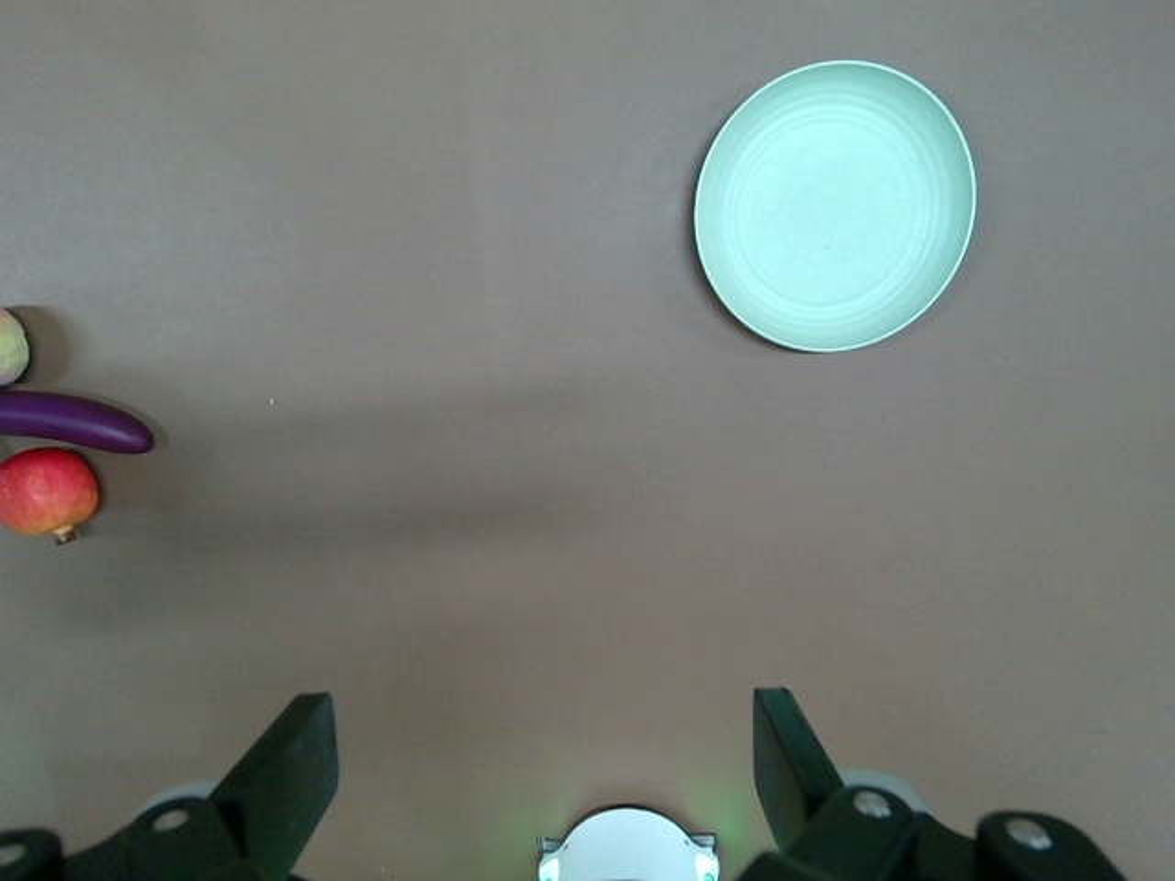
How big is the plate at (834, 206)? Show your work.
Actual span ≈ 22.4 cm
Opposite edges: (731, 310), (940, 101)
Apparent span = √((940 - 731)² + (310 - 101)²) = 296 px
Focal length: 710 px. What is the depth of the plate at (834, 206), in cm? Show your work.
Depth = focal length × actual span / apparent span = 710 × 22.4 / 296 = 53.7 cm
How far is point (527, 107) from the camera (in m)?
0.576
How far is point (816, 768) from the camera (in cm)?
11.5
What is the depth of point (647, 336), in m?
0.615
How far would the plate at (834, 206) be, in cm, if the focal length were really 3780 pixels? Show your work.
Depth = focal length × actual span / apparent span = 3780 × 22.4 / 296 = 286.1 cm
